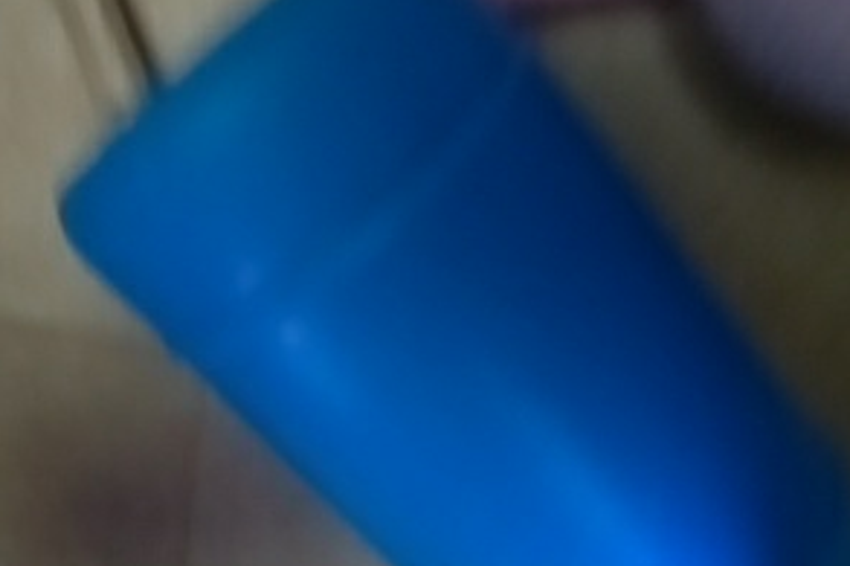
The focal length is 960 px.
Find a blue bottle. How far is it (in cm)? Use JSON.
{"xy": [366, 219], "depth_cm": 5.8}
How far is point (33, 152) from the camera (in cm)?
9.0
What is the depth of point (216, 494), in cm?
10.1
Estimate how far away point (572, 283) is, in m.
0.063
